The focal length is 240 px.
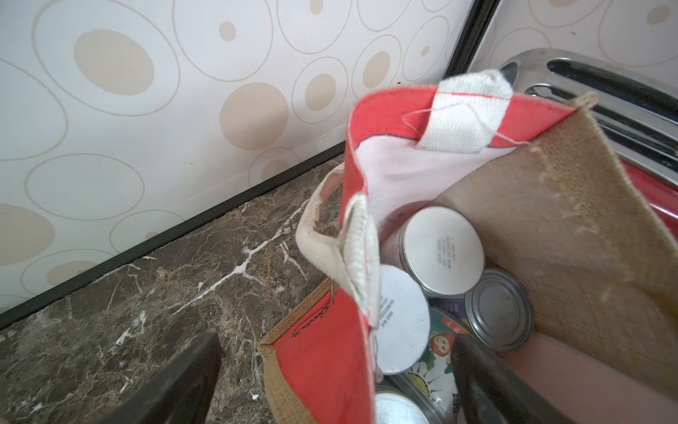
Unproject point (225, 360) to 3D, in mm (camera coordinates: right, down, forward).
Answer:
(-138, 174, 295)

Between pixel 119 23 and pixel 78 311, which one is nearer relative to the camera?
pixel 119 23

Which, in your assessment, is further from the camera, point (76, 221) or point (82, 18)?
point (76, 221)

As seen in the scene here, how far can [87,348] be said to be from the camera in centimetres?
30.0

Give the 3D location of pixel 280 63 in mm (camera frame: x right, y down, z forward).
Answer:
(-74, -186, 317)

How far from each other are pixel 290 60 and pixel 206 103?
0.12 metres

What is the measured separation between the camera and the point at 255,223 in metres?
0.38

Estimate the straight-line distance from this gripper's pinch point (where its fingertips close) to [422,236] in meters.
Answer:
0.16

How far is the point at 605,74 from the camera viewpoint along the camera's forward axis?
0.25 metres

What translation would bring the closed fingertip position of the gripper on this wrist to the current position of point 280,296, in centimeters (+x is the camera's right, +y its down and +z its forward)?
(-7.8, 6.0, 23.5)

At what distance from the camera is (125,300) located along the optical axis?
1.071ft

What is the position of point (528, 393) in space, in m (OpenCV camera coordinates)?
(0.052, 0.046, 0.064)

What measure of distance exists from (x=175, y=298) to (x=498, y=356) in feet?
1.30

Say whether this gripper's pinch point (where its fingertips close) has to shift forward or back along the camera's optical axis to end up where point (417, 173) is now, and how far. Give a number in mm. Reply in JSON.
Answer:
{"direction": "forward", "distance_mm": 99}

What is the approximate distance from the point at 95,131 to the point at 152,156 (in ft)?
0.19

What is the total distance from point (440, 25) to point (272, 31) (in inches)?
12.32

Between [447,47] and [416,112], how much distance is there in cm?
45.2

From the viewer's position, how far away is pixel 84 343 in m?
0.30

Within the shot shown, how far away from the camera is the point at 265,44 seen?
11.42 inches

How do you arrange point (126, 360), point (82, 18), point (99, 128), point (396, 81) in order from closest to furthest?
point (82, 18)
point (99, 128)
point (126, 360)
point (396, 81)

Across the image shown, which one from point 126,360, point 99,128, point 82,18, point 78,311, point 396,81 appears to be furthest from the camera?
point 396,81

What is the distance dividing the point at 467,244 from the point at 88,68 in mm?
394

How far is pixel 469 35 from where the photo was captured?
1.470 ft

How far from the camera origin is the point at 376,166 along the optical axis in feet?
0.56

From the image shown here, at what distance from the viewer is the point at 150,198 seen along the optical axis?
0.35 m

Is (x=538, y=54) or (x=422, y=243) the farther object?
(x=538, y=54)

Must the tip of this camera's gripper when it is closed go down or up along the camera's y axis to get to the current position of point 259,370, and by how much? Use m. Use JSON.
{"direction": "down", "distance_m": 0.131}
